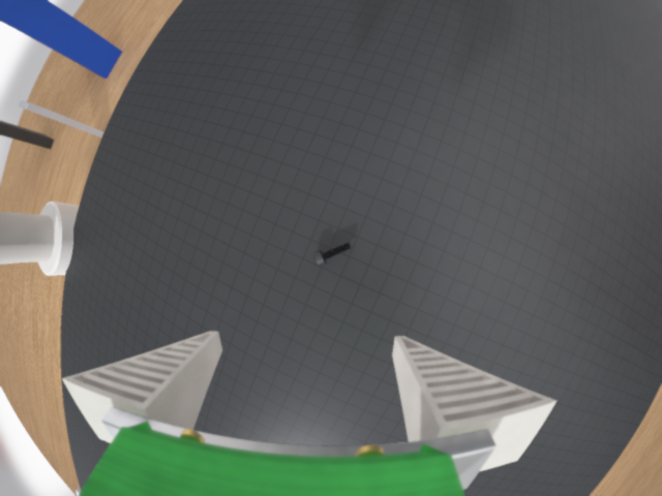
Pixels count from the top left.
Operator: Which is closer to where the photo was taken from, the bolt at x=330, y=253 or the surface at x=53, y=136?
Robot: bolt at x=330, y=253
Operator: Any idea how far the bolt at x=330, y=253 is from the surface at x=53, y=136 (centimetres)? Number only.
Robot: 291.4
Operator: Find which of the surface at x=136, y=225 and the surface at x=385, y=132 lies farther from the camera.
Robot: surface at x=136, y=225
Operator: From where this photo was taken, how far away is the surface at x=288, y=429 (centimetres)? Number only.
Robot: 18.6
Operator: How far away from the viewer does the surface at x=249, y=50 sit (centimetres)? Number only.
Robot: 19.7
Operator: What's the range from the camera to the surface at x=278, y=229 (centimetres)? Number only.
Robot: 18.9
